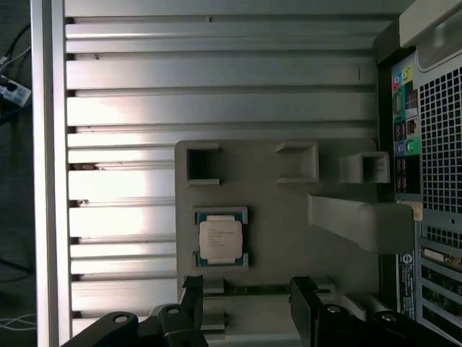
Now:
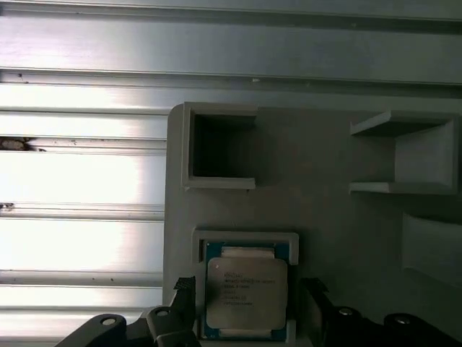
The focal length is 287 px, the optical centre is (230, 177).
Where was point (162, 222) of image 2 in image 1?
[174, 205]
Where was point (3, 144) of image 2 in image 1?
[83, 166]
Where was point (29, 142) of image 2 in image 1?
[95, 165]
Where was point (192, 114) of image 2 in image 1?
[187, 149]
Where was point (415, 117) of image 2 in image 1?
[296, 145]
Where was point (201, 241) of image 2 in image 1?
[195, 213]
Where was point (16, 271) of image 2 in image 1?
[93, 238]
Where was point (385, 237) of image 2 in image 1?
[296, 207]
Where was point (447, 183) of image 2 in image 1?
[314, 176]
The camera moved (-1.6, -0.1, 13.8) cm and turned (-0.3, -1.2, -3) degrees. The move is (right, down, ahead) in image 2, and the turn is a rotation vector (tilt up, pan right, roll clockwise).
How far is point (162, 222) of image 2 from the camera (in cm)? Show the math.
Match in image 1: (174, 205)
Lens distortion: small
Corrected for the turn = (174, 205) rotated by (0.3, 1.2, 3) degrees = (179, 201)
Shift in y = 201 − 222 = -21 px
Pixels from centre = 201 − 177 = 24 px
Depth = (focal length × move down − pixels from centre × move ahead) ÷ shift = (287 × (-0.1) − 24 × 13.8) ÷ (-21) = (-28.7 − 331.2) ÷ (-21) = -359.9 ÷ (-21) = 17.1 cm
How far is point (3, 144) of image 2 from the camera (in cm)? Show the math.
Match in image 1: (83, 166)
Lens distortion: small
Corrected for the turn = (83, 166) rotated by (0.3, 1.2, 3) degrees = (91, 157)
Shift in x = 91 − 3 = 88 px
Pixels from centre = 91 − 230 = -139 px
Depth = (focal length × move right − pixels from centre × move ahead) ÷ shift = (287 × (-1.6) − (-139) × 13.8) ÷ 88 = (-459.2 − (-1918.2)) ÷ 88 = 1459 ÷ 88 = 16.6 cm
